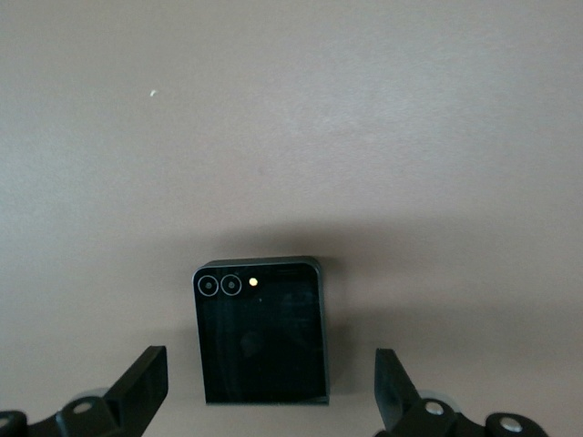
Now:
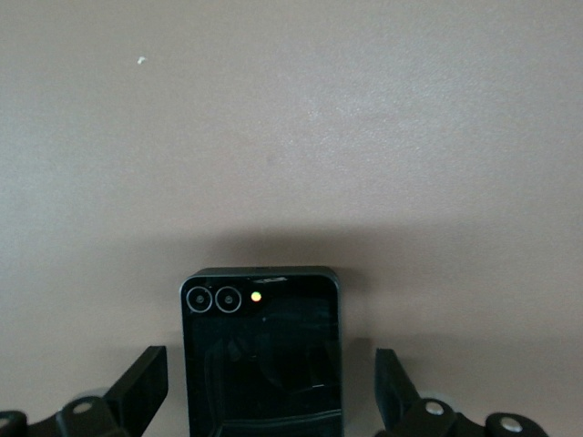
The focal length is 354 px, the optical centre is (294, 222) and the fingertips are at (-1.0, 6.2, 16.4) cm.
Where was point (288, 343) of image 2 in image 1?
[280, 318]
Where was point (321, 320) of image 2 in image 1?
[305, 299]
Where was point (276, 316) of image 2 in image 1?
[269, 297]
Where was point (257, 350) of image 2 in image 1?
[255, 325]
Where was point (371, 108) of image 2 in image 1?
[341, 126]
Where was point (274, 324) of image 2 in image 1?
[268, 303]
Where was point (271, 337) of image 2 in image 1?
[266, 314]
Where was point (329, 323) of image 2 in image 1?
[312, 301]
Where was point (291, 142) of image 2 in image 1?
[278, 155]
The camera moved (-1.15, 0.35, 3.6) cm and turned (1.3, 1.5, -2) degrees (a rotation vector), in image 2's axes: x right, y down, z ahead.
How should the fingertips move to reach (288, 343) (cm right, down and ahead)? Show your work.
Same point in image 1: (280, 318)
Lens distortion: small
Without the rotation = (280, 318) rotated by (-1.3, -1.5, 2) degrees = (267, 326)
Parallax in x = 267 − 288 = -21 px
Pixels from centre = 267 − 294 = -27 px
Depth = (focal length × move right − pixels from centre × move ahead) / parallax = (354 × (-1.15) − (-27) × 3.6) / (-21) = (-407.1 − (-97.2)) / (-21) = -309.9 / (-21) = 14.8 cm
Right of the camera = (x − centre x) × depth / focal length = (288 − 294) × 14.8 / 354 = -0.3 cm
Down from the camera = (y − centre y) × depth / focal length = (343 − 222) × 14.8 / 354 = 5.1 cm
From the fingertips = (right, down, depth) − fingertips = (-0.3, 5.1, 14.8) − (-1.0, 6.2, 16.4) = (0.7, -1.1, -1.6) cm
Is that point where the fingertips would close? maybe
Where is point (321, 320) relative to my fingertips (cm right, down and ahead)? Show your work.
Same point in image 1: (305, 299)
Lens distortion: small
Without the rotation = (305, 299) rotated by (-1.3, -1.5, 2) degrees = (293, 308)
Parallax in x = 293 − 321 = -28 px
Pixels from centre = 293 − 294 = -1 px
Depth = (focal length × move right − pixels from centre × move ahead) / parallax = (354 × (-1.15) − (-1) × 3.6) / (-28) = (-407.1 − (-3.6)) / (-28) = -403.5 / (-28) = 14.4 cm
Right of the camera = (x − centre x) × depth / focal length = (321 − 294) × 14.4 / 354 = 1.1 cm
Down from the camera = (y − centre y) × depth / focal length = (320 − 222) × 14.4 / 354 = 4.0 cm
From the fingertips = (right, down, depth) − fingertips = (1.1, 4.0, 14.4) − (-1.0, 6.2, 16.4) = (2.1, -2.2, -2.0) cm
Is that point where the fingertips would close? no
